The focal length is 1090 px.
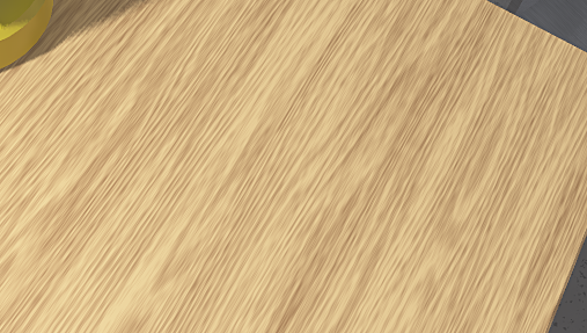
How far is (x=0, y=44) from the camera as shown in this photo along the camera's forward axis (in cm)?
61.0

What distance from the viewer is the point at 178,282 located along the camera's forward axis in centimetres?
59.0

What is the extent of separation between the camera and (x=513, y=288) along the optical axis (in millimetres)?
624

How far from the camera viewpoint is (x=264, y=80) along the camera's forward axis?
663 millimetres

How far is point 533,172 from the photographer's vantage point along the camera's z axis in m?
0.665

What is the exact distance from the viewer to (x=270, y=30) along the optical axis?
0.681 meters

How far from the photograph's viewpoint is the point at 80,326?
56.9 cm

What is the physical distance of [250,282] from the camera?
597 mm
